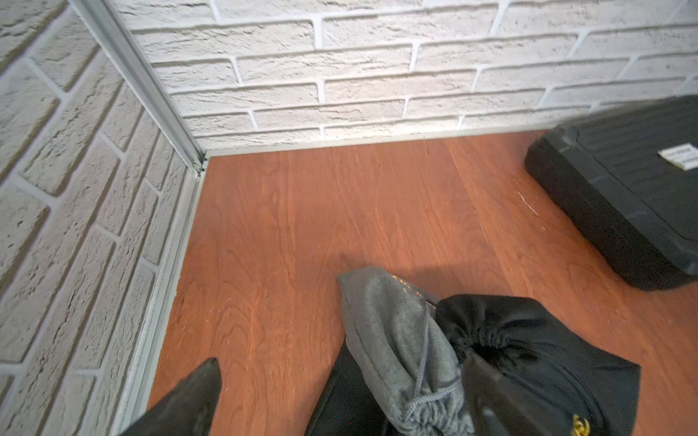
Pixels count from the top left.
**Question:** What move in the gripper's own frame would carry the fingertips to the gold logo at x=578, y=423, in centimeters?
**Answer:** right by 18.7 cm; down by 13.1 cm; forward by 4.4 cm

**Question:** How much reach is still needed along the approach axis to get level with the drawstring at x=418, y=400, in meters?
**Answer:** 0.036 m

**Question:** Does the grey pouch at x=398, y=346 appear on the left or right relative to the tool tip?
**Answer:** right

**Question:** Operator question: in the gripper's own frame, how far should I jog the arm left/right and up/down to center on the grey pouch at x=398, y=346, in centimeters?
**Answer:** right by 4.6 cm; down by 9.1 cm

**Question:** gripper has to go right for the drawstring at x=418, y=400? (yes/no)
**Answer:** yes

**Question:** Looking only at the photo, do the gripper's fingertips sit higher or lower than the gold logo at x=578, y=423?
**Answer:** higher

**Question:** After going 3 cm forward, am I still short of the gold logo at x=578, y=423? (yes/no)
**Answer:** yes

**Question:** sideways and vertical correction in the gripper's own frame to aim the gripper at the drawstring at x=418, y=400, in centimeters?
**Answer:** right by 5.1 cm; down by 8.6 cm

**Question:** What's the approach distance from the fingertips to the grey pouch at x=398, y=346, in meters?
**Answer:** 0.079 m

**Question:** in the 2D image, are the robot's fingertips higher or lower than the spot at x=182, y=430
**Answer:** higher

